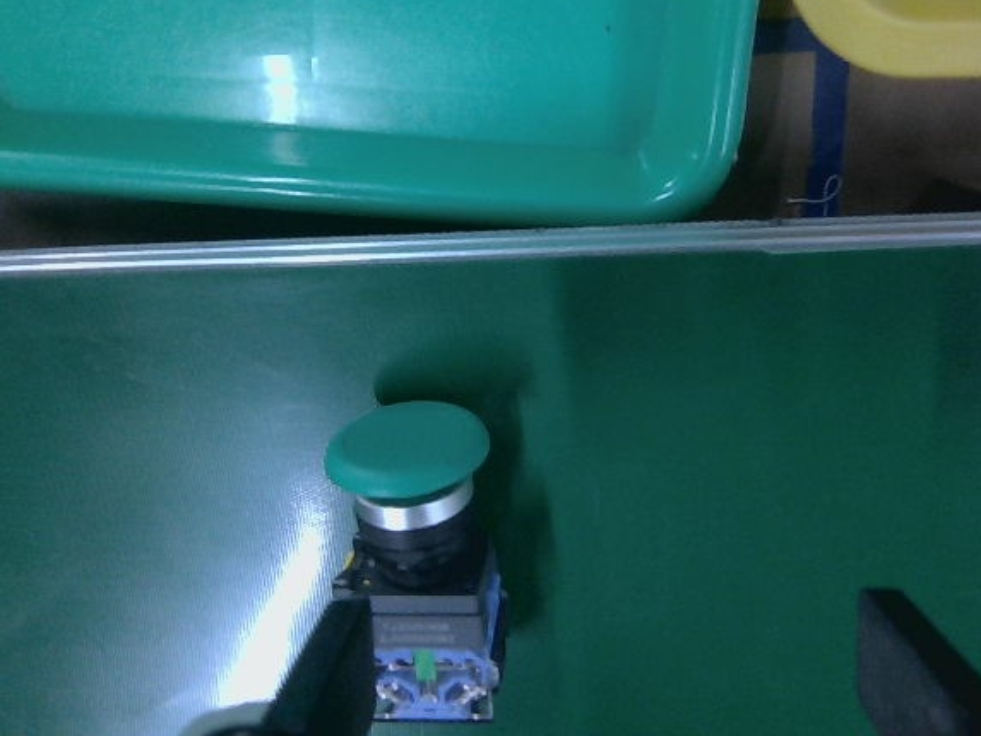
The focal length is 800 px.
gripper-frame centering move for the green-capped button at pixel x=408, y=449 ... left 4.5 centimetres / up 2.6 centimetres
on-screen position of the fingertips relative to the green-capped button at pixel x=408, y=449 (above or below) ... below
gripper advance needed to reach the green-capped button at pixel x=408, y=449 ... 2.7 centimetres
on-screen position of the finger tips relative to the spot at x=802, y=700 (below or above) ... above
